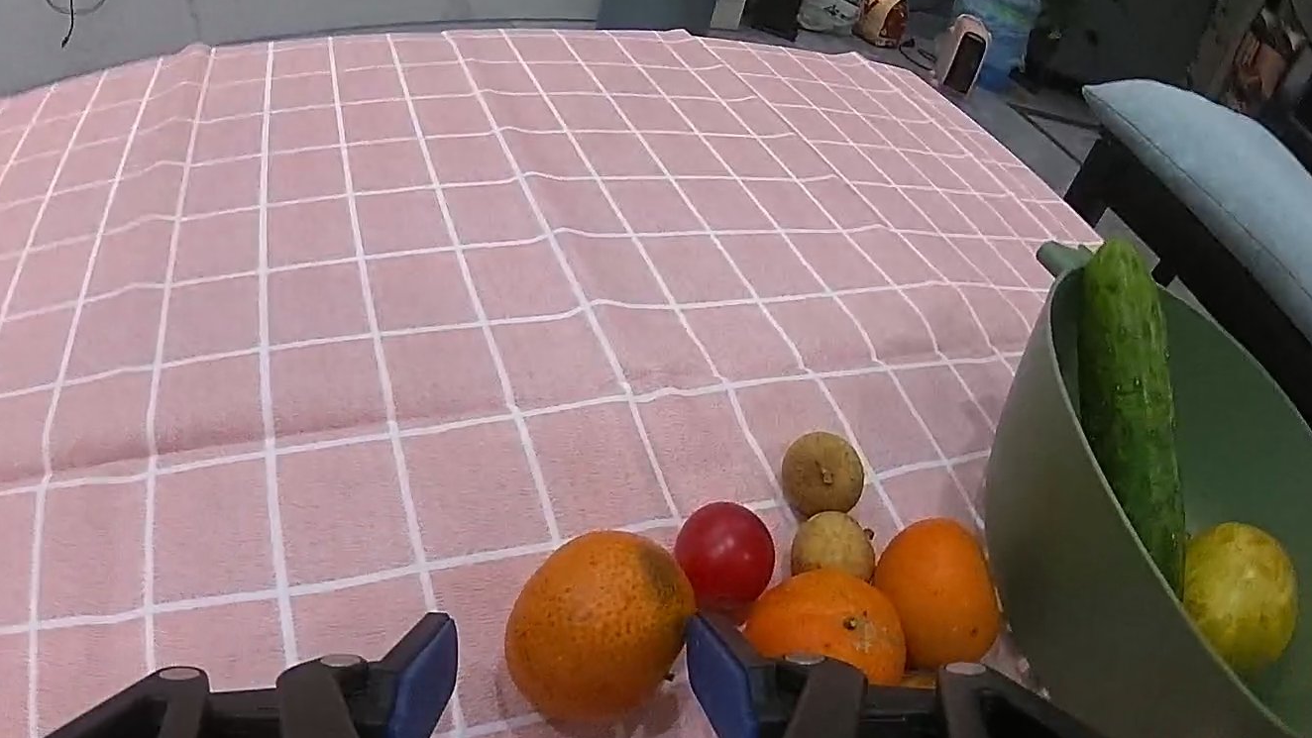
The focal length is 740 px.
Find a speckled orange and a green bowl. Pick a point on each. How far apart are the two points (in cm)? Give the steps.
Speckled orange: pixel (598, 620), depth ≈ 15.0 cm
Green bowl: pixel (1093, 615), depth ≈ 15.3 cm
Gap in the image plane ≈ 13.0 cm
Depth gap = 15.3 - 15.0 = 0.3 cm
Total distance = sqrt(gap in the image plane^2 + depth gap^2) = sqrt(13.0^2 + 0.3^2) = 13.0 cm
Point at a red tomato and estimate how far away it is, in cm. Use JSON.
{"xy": [724, 549], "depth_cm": 19.1}
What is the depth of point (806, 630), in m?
0.166
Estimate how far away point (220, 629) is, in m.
0.175
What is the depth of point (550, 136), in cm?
35.1
